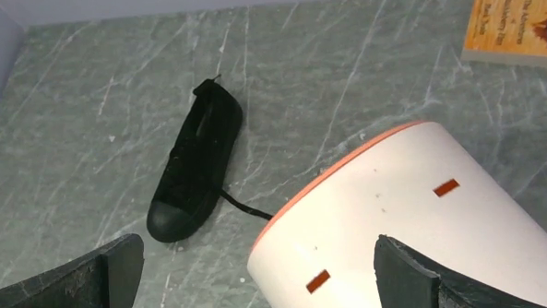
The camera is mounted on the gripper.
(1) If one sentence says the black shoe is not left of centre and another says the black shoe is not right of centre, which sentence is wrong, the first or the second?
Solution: the first
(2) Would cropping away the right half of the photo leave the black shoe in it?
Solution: yes
